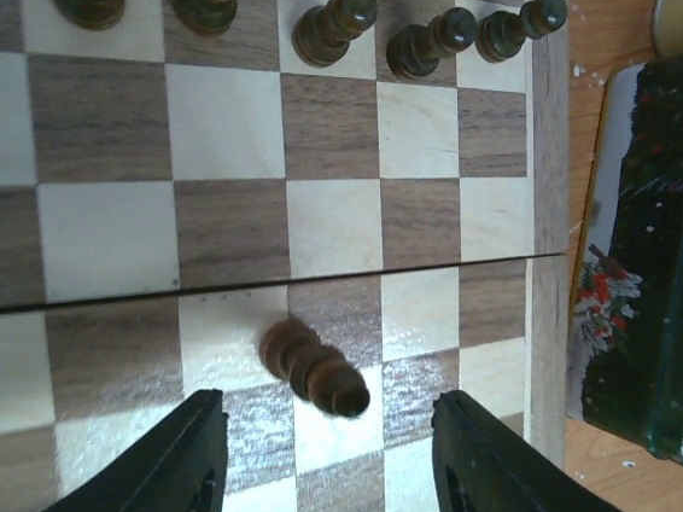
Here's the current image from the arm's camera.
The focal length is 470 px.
<question>Is the spot at pixel <425, 353> nearer than 0.07 m to the camera or not? Return a boolean.</question>
<answer>False</answer>
<question>how far away is the spot at pixel <211, 225> from the camera in this shot
Measure in m.</question>
<answer>0.125 m.</answer>
<question>Give the depth of the spot at pixel <378, 413> relative to the camera. Measure in m.</question>
<answer>0.153 m.</answer>
<question>Which is the closer of the two, the spot at pixel <616, 11> or the spot at pixel <36, 373>?</question>
<answer>The spot at pixel <36, 373>.</answer>
